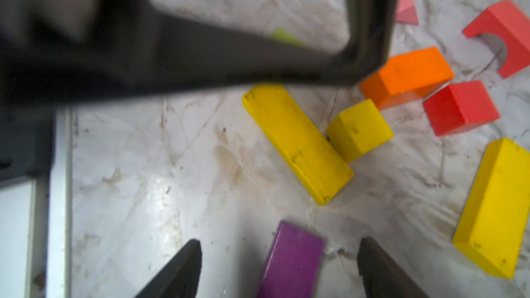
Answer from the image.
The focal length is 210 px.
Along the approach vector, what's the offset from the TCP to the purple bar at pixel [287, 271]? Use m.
0.012 metres

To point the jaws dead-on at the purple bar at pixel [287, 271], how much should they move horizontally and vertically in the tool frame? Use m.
Right by 0.003 metres, down by 0.034 metres

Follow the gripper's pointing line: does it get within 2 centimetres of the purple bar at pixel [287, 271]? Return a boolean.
False

